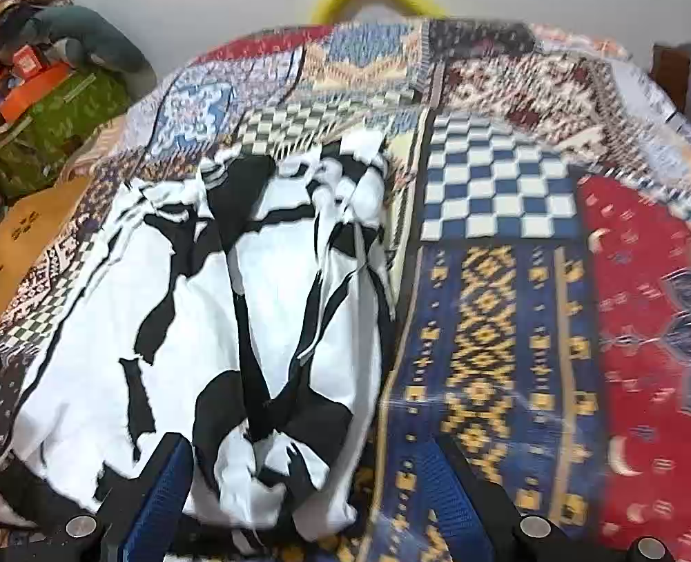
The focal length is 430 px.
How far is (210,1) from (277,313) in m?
1.45

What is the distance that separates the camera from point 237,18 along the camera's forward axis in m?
1.23

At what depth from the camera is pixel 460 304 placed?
0.639 ft

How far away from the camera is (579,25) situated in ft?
3.29

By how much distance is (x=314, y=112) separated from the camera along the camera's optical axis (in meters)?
0.45

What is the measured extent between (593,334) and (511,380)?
47 mm

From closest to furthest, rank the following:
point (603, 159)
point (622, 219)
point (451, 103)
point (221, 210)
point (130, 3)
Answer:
point (622, 219) < point (221, 210) < point (603, 159) < point (451, 103) < point (130, 3)

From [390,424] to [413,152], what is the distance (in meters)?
0.19

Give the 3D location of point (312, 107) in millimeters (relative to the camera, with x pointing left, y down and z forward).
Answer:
(34, -199, 458)

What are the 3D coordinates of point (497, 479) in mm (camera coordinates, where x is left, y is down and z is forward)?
(-58, 71, 139)

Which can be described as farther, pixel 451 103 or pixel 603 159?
pixel 451 103

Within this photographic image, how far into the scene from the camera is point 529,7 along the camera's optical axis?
3.326ft

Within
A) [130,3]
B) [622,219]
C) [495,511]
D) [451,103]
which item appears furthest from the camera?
[130,3]

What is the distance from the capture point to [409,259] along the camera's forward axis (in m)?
0.22

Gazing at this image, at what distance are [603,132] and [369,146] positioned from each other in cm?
25.1

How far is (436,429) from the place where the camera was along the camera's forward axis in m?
0.15

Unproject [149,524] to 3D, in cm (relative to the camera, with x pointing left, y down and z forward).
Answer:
(4.0, 4.9, 7.0)

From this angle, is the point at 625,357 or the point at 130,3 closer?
the point at 625,357

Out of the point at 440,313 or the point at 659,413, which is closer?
the point at 659,413

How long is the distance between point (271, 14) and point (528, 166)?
1318mm

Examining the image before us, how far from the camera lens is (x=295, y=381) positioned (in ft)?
0.52

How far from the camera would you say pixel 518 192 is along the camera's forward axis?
8.76 inches

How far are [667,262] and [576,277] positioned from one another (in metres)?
0.05
